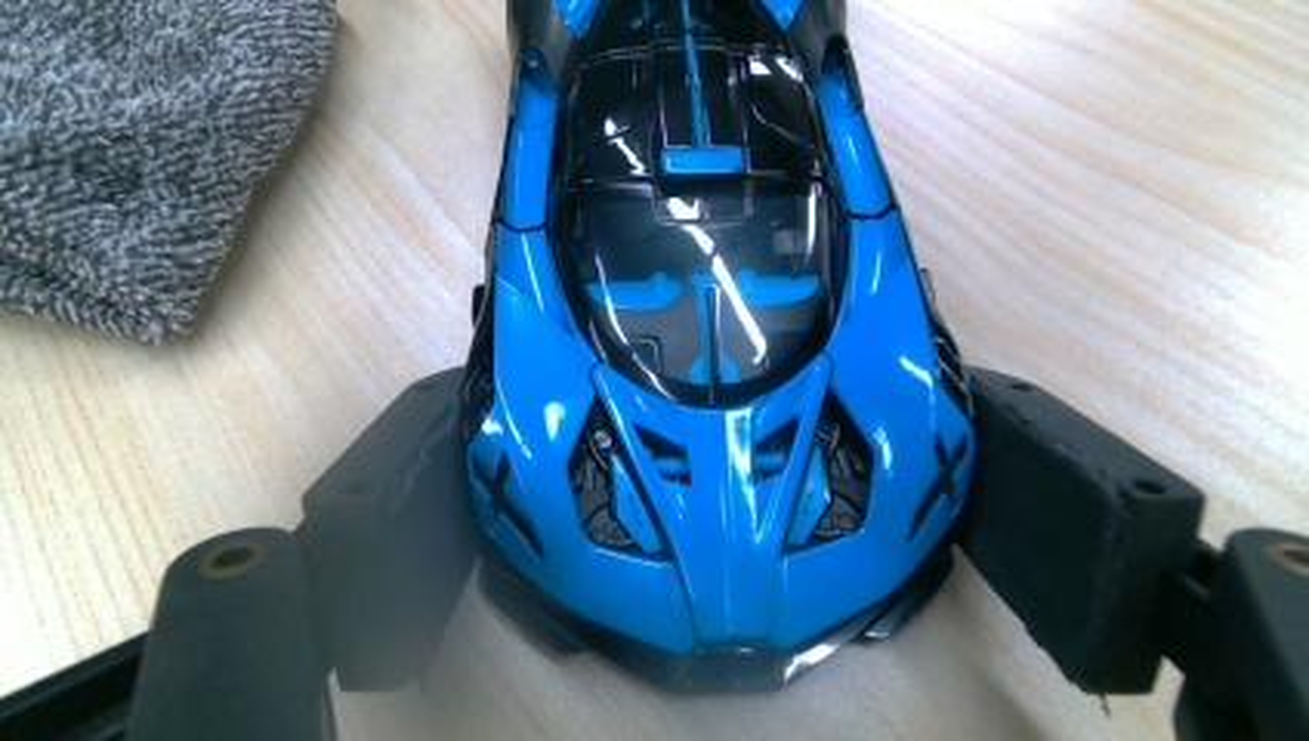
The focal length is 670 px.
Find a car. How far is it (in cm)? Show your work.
Pixel: (714, 402)
Edges: (473, 345), (952, 345)
Apparent span = 952 - 473 = 479 px
Actual span ≈ 5.8 cm
Distance from the camera = focal length · actual span / apparent span = 670 · 5.8 / 479 = 8.1 cm
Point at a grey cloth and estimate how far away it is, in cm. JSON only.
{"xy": [155, 87], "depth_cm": 13.1}
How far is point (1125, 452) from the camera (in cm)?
6.8
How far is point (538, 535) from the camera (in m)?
0.073
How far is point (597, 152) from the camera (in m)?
0.088
